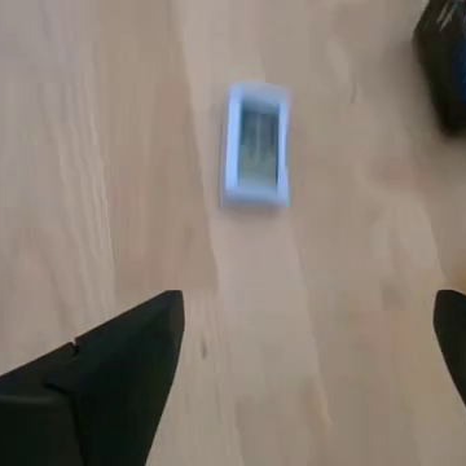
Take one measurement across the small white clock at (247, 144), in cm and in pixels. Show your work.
Actual size: about 3.3 cm
Edges: (225, 144), (286, 144)
Apparent size = 286 - 225 = 61 px
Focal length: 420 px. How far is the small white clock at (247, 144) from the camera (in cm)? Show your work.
Distance = focal length * actual size / apparent size = 420 * 3.3 / 61 = 22.7 cm
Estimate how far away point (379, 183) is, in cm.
26.1
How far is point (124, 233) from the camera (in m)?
0.200
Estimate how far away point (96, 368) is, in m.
0.065
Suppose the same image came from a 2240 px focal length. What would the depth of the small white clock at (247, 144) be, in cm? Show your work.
Distance = focal length * actual size / apparent size = 2240 * 3.3 / 61 = 121.2 cm
